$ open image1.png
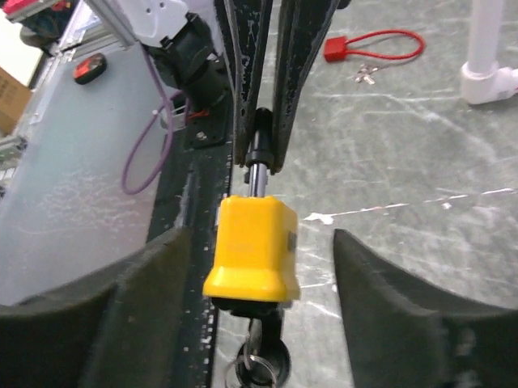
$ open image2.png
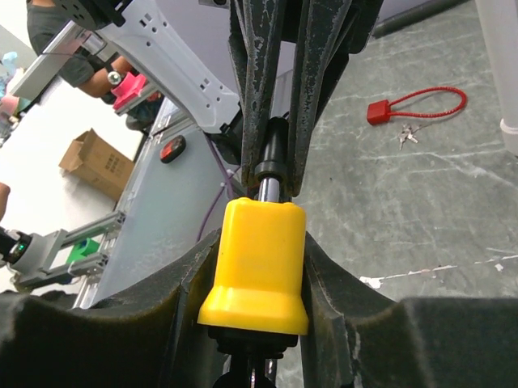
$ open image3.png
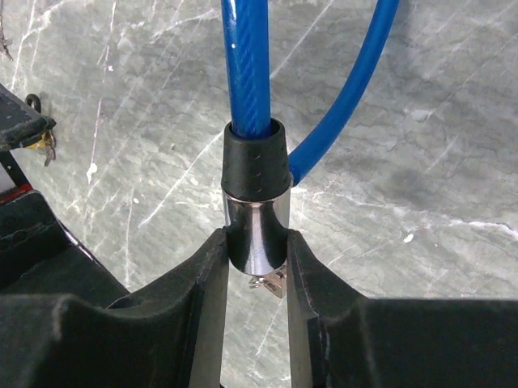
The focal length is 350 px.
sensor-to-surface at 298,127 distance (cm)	26.5
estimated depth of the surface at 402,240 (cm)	24.3
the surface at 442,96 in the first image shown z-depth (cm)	41.9
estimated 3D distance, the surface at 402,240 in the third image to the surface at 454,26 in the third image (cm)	13.8
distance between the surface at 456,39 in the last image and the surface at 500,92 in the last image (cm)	3.9
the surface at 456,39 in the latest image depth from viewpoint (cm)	19.5
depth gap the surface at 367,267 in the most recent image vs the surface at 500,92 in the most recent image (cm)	7.3
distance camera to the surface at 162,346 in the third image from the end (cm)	11.5
